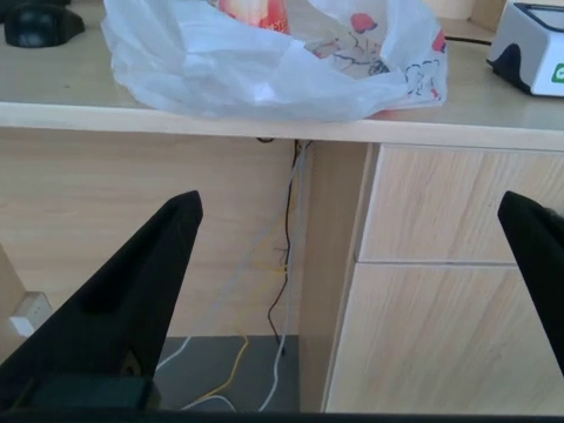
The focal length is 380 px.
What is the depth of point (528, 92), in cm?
37.2
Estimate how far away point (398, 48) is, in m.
0.32
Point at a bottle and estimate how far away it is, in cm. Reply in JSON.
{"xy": [269, 19], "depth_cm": 29.1}
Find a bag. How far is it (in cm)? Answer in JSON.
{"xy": [357, 65], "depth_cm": 40.4}
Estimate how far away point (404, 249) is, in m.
0.38
